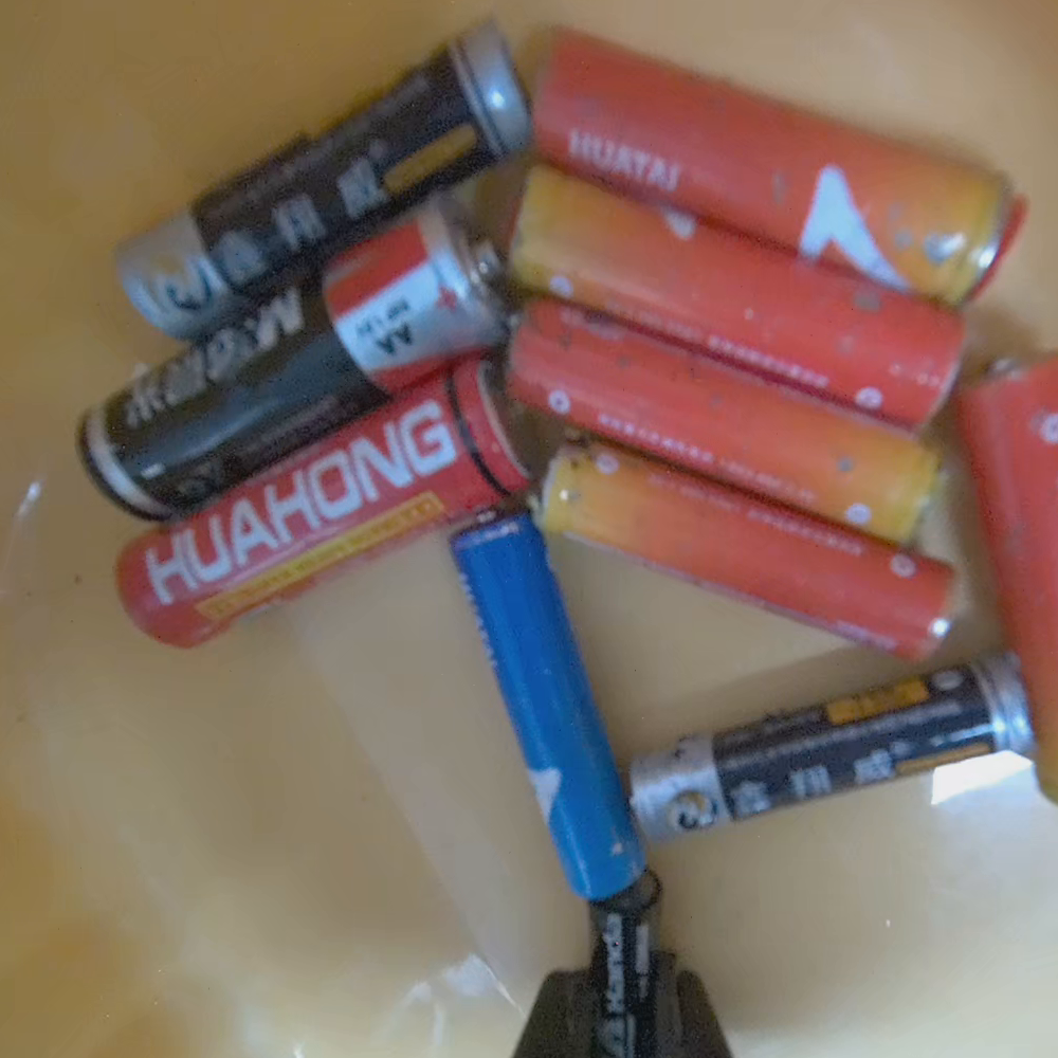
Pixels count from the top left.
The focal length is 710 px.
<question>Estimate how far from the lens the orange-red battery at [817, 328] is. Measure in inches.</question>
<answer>2.5 inches</answer>
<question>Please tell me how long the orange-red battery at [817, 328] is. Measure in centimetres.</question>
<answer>4.2 centimetres</answer>
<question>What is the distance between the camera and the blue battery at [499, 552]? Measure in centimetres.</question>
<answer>7.4 centimetres</answer>
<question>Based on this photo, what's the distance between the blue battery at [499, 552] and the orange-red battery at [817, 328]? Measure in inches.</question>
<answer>1.5 inches</answer>
